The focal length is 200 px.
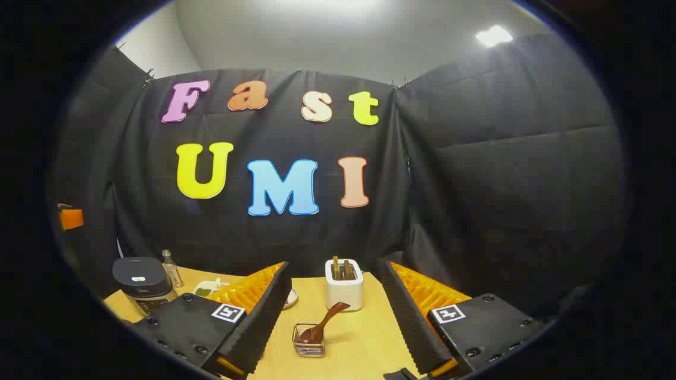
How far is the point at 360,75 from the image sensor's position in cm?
116.3

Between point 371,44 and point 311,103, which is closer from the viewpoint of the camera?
point 311,103

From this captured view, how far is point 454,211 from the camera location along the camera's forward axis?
0.779m

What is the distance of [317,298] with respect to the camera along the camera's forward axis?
0.626 meters

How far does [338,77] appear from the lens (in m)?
1.063

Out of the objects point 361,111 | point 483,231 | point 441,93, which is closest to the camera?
point 483,231

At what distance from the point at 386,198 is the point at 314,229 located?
451mm

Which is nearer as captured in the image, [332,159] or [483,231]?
[483,231]

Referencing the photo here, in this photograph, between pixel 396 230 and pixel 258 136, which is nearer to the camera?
pixel 258 136

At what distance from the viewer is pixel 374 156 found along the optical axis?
1.084 metres

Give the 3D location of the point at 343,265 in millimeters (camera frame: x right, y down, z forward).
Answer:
(19, 310, 636)

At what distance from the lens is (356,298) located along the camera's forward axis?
0.531m

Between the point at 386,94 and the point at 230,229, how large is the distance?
4.493 feet

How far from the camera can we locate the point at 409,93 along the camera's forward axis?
1059 millimetres

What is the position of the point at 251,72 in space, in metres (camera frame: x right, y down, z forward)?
(-0.537, -0.818, 0.869)

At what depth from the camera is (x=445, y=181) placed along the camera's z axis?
83.1cm

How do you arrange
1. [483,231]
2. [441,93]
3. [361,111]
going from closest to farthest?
1. [483,231]
2. [441,93]
3. [361,111]

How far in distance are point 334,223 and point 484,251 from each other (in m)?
0.753

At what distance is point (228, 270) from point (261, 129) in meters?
0.855

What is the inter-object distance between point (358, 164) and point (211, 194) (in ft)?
2.619

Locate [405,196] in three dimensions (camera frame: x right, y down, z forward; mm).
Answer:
(395, 47, 1061)

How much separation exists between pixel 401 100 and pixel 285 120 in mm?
795

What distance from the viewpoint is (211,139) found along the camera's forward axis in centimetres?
79.1
